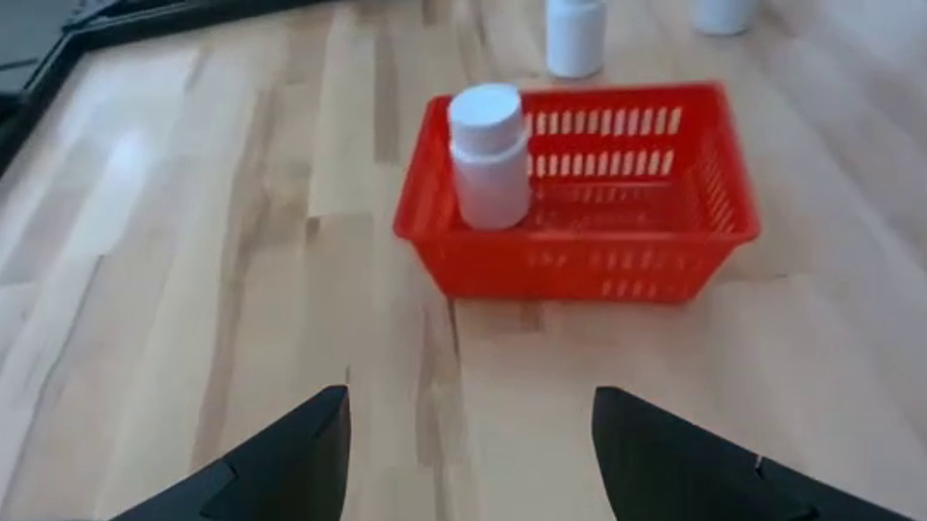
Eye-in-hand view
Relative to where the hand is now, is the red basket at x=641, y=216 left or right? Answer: right
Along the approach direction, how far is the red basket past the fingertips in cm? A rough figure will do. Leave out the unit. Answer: 26
